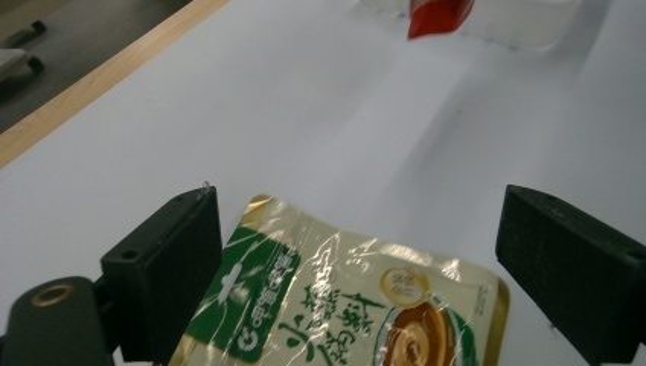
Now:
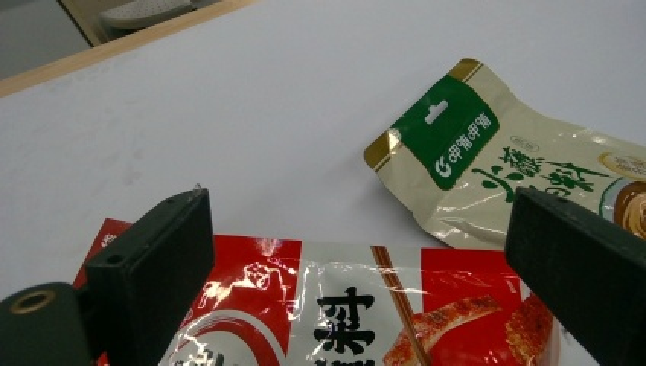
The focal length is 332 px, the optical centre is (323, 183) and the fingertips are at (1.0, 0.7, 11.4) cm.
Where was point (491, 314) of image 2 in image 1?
out of view
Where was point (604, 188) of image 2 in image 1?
[380, 325]
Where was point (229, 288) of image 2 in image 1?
out of view
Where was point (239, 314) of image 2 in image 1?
out of view
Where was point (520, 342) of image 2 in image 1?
out of view
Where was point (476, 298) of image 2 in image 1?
out of view
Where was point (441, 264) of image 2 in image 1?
out of view
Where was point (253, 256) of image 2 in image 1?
out of view
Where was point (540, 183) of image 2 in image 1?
[334, 328]
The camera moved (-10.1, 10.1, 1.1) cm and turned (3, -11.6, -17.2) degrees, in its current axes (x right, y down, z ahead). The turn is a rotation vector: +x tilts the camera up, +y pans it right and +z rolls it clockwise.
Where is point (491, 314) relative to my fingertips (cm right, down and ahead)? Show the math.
In image 1: out of view, so can't triangulate
Depth by eye ≈ 12.8 cm
Right of the camera = (x - centre x) · depth / focal length = (491 - 323) · 12.8 / 332 = 6.5 cm
Down from the camera = (y - centre y) · depth / focal length = (314 - 183) · 12.8 / 332 = 5.1 cm
From the fingertips = (right, down, depth) - fingertips = (6.5, 5.1, 12.8) - (1.0, 0.7, 11.4) = (5.5, 4.4, 1.4) cm
Between the fingers? no
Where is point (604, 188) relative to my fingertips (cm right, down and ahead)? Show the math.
In image 1: (380, 325)
Lens distortion: small
With the camera's turn undone = (380, 325) rotated by (-3, 11.6, 17.2) degrees = (402, 375)
Disparity in x = 402 - 604 = -202 px
Pixels from centre = 402 - 323 = 79 px
Depth = (focal length · move right - pixels from centre · move ahead) / disparity = (332 · (-10.1) - 79 · 1.1) / (-202) = (-3353.2 - 86.9) / (-202) = -3440.1 / (-202) = 17.0 cm
Right of the camera ≈ 14.6 cm
Down from the camera ≈ 0.3 cm
From the fingertips = (right, down, depth) - fingertips = (14.6, 0.3, 17.0) - (1.0, 0.7, 11.4) = (13.6, -0.4, 5.6) cm
Between the fingers? no
